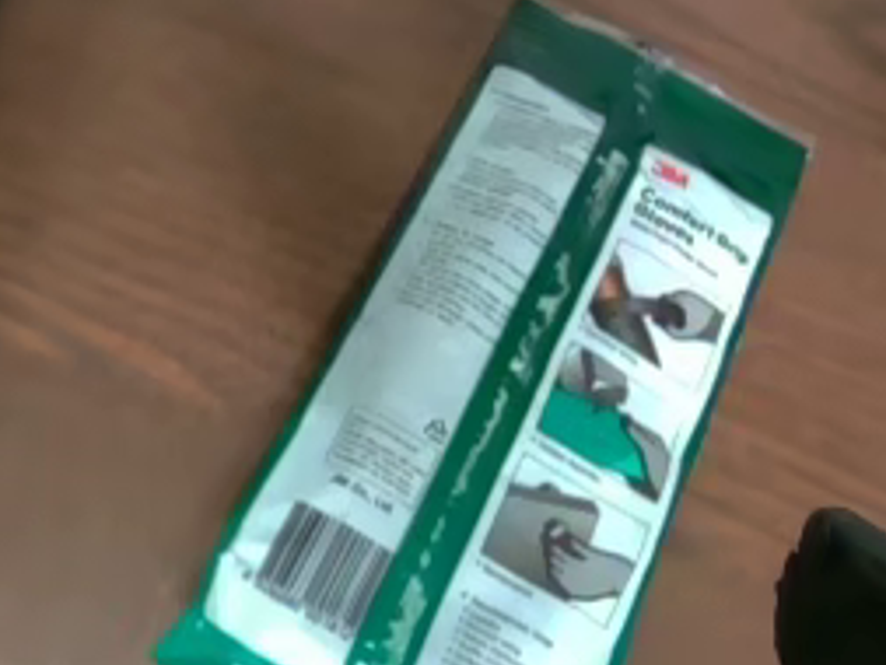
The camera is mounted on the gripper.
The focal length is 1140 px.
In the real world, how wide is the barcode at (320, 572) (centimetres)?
3.4 centimetres

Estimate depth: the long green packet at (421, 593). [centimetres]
36.5 centimetres

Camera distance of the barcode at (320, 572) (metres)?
0.362 metres

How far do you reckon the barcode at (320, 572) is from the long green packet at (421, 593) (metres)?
0.034 metres

